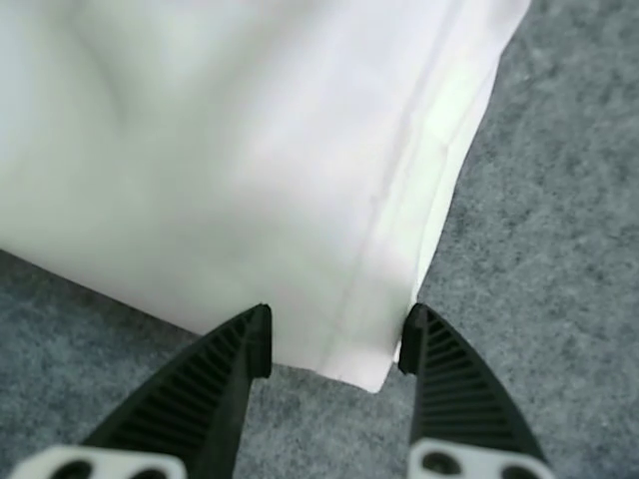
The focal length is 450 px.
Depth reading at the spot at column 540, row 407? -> 145 mm
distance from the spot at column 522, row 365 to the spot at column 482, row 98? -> 85 mm
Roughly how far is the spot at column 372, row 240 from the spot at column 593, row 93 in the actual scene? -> 90 mm
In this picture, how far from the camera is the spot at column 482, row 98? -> 141 mm
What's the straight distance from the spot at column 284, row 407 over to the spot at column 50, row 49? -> 126 mm
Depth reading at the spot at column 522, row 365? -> 145 mm
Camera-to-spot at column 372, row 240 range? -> 138 mm
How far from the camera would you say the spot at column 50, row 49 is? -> 132 mm
